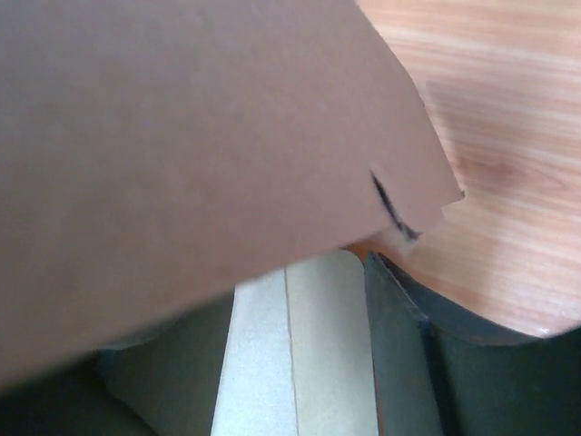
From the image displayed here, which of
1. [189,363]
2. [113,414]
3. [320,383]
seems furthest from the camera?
[320,383]

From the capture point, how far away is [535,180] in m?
0.156

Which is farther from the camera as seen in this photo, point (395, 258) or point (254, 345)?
point (254, 345)

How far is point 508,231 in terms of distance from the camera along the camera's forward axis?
159 millimetres

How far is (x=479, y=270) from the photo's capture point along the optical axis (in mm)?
163

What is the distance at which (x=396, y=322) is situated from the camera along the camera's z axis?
0.095 metres

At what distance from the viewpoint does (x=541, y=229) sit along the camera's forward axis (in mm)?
154

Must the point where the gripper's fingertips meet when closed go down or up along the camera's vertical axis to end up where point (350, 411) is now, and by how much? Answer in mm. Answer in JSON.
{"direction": "down", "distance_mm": 75}

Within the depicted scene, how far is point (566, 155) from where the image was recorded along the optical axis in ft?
0.497

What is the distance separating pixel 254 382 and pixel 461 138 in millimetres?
159

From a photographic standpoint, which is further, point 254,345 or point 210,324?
point 254,345

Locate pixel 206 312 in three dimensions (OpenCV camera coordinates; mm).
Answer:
(-23, 26, 109)

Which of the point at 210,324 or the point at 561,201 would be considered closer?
the point at 210,324

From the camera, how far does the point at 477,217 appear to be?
0.539 ft

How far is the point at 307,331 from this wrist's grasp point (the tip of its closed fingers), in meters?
0.062

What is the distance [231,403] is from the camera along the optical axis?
21.2 centimetres

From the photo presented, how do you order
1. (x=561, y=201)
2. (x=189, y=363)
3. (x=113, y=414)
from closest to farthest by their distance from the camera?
(x=113, y=414) < (x=189, y=363) < (x=561, y=201)

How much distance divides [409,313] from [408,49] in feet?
0.461

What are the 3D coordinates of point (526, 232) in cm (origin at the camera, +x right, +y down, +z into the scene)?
(9.6, 0.6, 15.6)

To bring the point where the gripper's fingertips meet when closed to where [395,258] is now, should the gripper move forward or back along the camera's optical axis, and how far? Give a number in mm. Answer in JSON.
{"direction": "forward", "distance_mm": 29}

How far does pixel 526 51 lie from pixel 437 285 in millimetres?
106

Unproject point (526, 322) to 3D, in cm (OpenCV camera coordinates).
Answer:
(9.5, 4.2, 15.5)

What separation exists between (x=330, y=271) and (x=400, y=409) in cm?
10.1

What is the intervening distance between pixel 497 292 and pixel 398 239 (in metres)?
0.046

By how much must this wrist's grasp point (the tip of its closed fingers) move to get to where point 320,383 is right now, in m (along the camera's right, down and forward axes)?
(0.017, 0.064, 0.042)

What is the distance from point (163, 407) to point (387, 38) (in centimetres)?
17.8

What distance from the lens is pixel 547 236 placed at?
0.153 meters
